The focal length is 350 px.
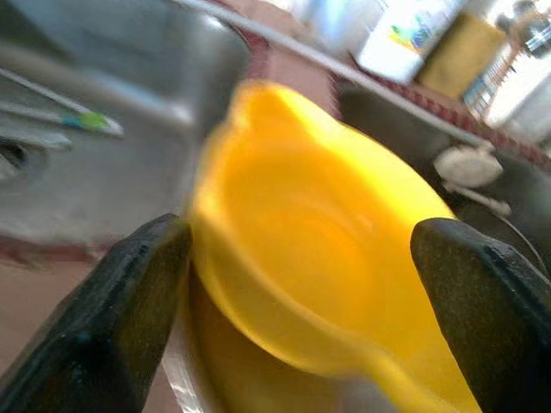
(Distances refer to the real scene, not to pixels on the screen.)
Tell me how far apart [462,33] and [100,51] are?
1.384 feet

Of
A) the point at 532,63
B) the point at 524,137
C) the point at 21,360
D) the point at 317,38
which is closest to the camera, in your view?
the point at 21,360

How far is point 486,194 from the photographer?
0.497 meters

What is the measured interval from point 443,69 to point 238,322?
0.458 meters

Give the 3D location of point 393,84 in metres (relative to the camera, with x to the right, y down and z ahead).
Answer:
(0.142, -0.138, 0.409)

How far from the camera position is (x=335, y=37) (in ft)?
1.142

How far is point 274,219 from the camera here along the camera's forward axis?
0.483 feet

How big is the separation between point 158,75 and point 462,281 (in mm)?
402

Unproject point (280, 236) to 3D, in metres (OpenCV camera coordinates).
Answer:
(0.002, 0.015, 0.145)

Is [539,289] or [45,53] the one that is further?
[45,53]

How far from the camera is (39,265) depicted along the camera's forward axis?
0.399 ft

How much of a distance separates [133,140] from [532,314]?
15.81 inches

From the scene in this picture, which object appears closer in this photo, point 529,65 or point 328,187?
point 328,187

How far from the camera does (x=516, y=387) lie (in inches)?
2.48

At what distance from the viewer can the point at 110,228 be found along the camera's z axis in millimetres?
318

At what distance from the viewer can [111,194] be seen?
0.341 meters

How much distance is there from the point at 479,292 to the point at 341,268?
0.270 ft

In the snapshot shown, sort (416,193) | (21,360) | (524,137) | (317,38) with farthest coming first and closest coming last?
1. (524,137)
2. (317,38)
3. (416,193)
4. (21,360)

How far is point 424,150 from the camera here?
451 millimetres

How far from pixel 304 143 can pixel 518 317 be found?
4.21 inches

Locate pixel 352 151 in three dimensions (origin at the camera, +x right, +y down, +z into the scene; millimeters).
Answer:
(36, -22, 158)

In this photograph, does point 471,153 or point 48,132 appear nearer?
point 48,132

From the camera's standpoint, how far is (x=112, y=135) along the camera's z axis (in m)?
0.386
